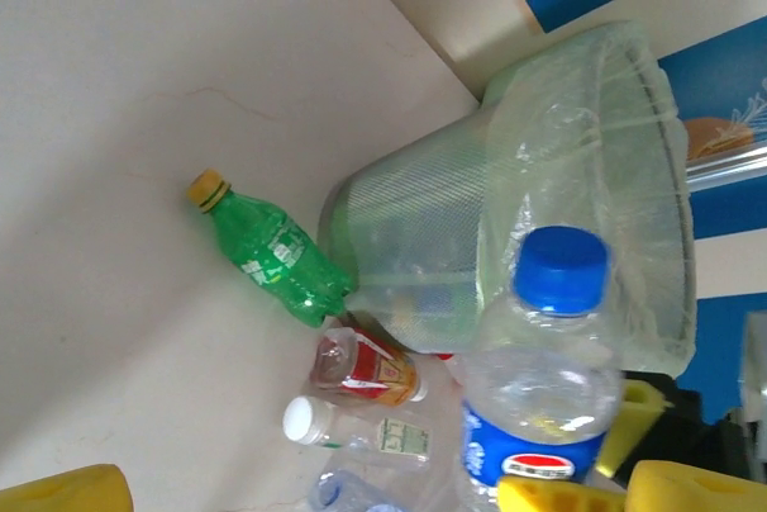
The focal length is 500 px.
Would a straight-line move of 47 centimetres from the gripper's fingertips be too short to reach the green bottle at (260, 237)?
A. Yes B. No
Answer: B
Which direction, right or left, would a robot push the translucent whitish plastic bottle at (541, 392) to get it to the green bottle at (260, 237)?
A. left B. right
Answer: A
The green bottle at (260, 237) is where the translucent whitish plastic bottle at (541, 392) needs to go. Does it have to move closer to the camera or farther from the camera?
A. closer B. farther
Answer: B
